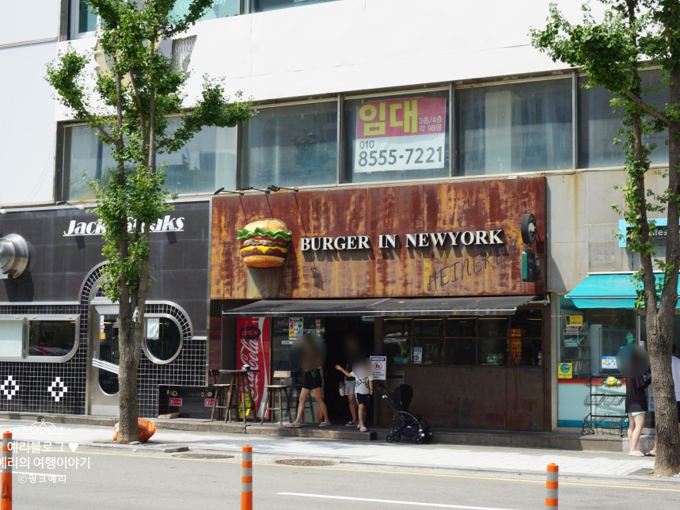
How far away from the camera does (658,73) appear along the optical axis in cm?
1736

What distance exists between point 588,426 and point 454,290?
3544 millimetres

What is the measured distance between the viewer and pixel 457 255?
18168 mm

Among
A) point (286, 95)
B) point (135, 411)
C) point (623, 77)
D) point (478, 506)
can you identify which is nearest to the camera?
point (478, 506)

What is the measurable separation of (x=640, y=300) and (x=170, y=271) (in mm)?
11095

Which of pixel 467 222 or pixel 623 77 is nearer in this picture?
pixel 623 77

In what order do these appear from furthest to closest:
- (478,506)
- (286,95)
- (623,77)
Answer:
(286,95), (623,77), (478,506)

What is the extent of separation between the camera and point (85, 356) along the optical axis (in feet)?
71.8

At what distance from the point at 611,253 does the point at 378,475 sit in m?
6.65

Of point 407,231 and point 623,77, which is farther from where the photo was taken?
point 407,231

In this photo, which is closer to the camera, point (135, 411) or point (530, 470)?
point (530, 470)

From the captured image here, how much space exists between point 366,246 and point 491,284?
2730mm

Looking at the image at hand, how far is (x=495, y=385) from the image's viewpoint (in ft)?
59.5

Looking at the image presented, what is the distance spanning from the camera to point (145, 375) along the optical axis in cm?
2115

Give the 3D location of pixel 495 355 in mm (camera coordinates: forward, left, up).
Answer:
(18234, -3028, -1970)

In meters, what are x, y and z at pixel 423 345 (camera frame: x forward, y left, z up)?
(18.96, -1.70, -1.84)

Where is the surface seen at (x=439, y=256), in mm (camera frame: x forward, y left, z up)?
(18330, -1955, -23)

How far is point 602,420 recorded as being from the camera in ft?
56.2

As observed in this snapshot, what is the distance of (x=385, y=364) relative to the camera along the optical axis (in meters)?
18.8

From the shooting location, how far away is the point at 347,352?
1980 cm

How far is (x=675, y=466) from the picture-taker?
43.0 feet

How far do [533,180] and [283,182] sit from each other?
5653 millimetres

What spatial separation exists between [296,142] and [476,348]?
237 inches
